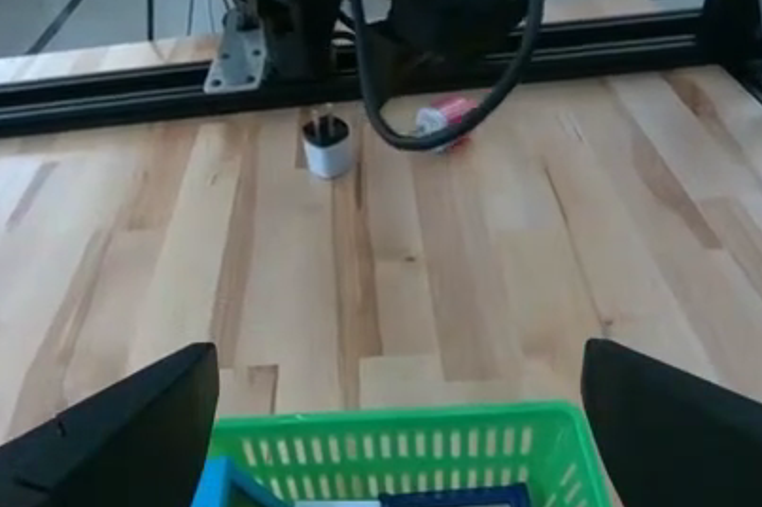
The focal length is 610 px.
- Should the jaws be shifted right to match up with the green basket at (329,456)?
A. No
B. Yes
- A
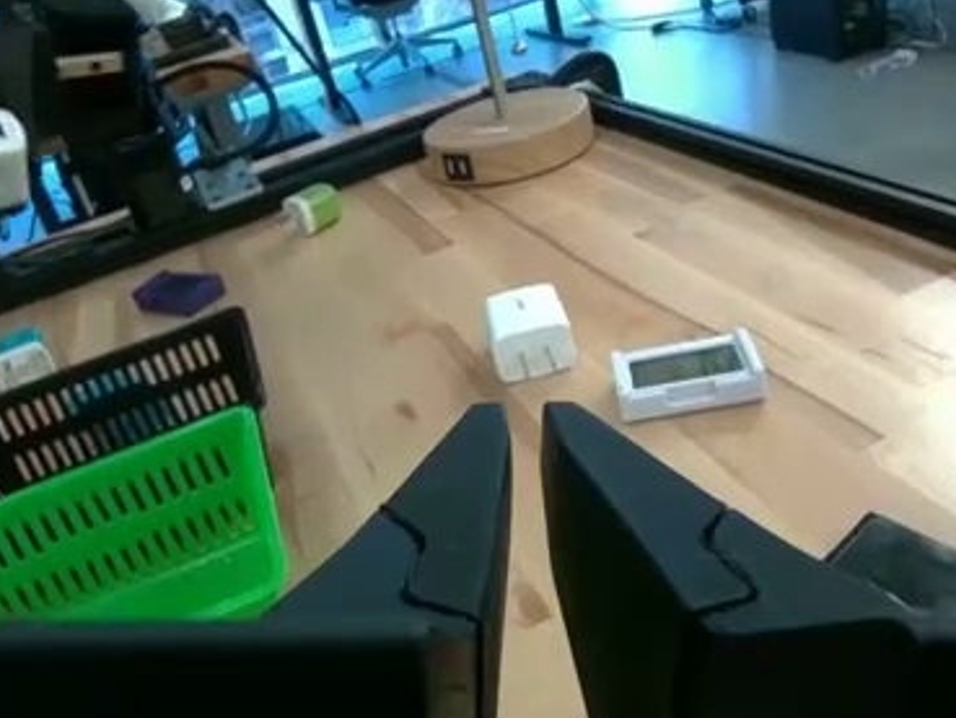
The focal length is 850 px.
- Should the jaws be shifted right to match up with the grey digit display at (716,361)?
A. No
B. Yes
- B
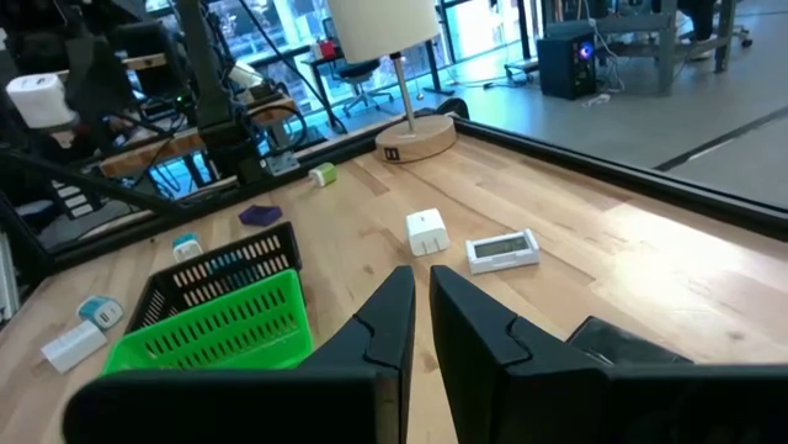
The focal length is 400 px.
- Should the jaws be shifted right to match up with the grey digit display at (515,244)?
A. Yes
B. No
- A
